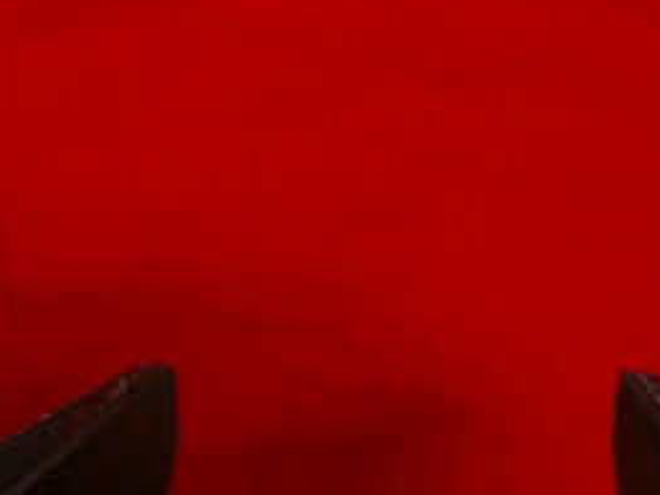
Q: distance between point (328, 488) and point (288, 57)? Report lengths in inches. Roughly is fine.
roughly 4 inches
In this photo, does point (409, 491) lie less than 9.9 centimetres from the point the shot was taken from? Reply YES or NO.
NO
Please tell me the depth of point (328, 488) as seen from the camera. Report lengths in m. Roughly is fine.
0.21 metres or so.
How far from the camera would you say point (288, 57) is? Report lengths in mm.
Estimated at 213 millimetres.
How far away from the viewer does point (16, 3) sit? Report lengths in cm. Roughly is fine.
About 20 centimetres from the camera.
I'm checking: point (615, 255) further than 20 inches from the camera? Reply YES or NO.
NO
